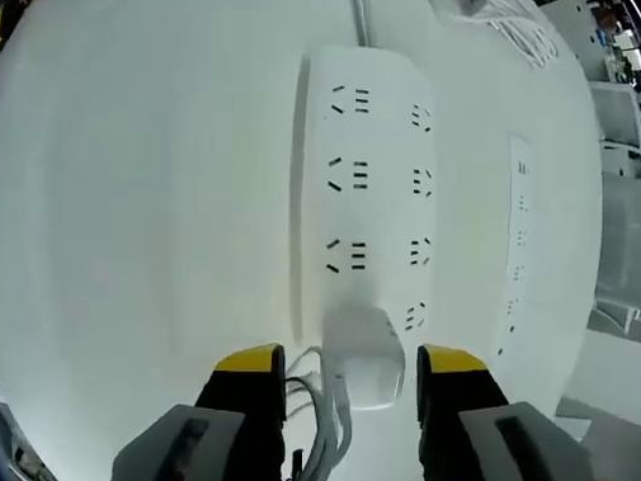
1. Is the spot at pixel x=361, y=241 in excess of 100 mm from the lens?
yep
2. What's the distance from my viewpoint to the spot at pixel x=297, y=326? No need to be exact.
177 mm
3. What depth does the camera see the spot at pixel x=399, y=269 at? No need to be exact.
162 mm
